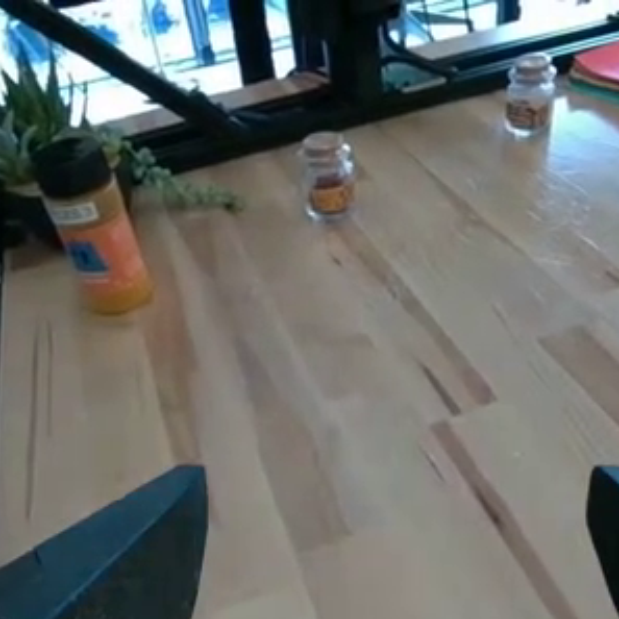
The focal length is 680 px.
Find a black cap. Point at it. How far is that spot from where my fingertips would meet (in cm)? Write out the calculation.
Where the fingertips would meet: pixel (403, 494), depth ~ 10.9 cm
Black cap: pixel (71, 169), depth ~ 41.1 cm
Ahead = object depth - fingertip depth = 41.1 - 10.9 = 30.2 cm
Right of the fingertips ~ -17.3 cm
Down from the fingertips ~ -14.6 cm
Total distance = sqrt(ahead**2 + right**2 + down**2) = sqrt(30.2**2 + (-17.3)**2 + (-14.6)**2) = 37.7 cm
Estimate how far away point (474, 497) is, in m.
0.33
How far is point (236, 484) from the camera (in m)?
0.35
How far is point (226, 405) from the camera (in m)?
0.40
